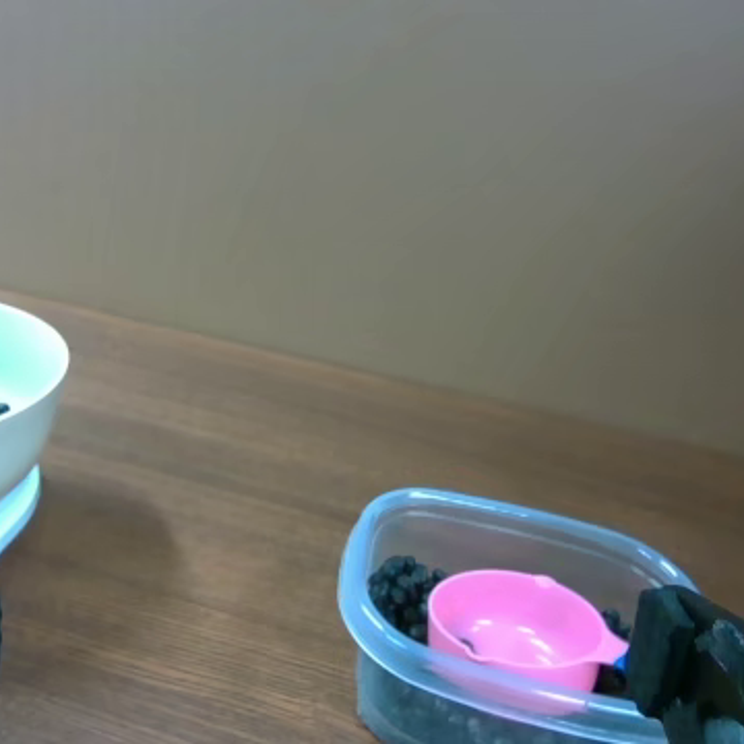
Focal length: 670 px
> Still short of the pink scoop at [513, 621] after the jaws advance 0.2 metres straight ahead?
no
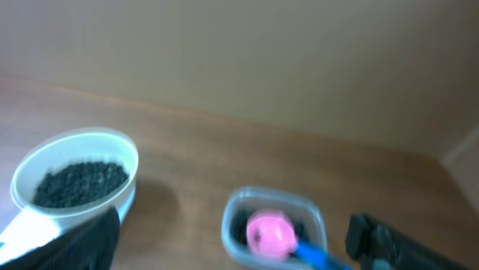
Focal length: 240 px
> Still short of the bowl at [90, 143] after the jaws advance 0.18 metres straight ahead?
yes
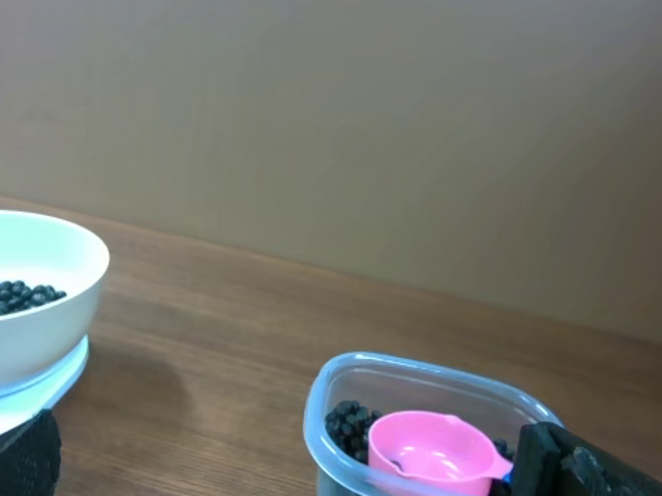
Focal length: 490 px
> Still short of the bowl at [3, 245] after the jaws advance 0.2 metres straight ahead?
yes
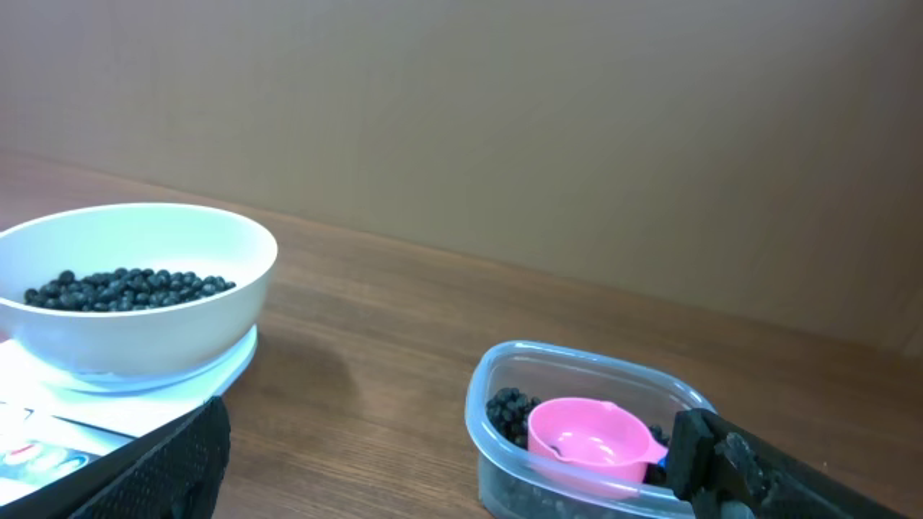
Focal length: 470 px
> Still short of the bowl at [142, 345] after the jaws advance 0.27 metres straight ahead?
no
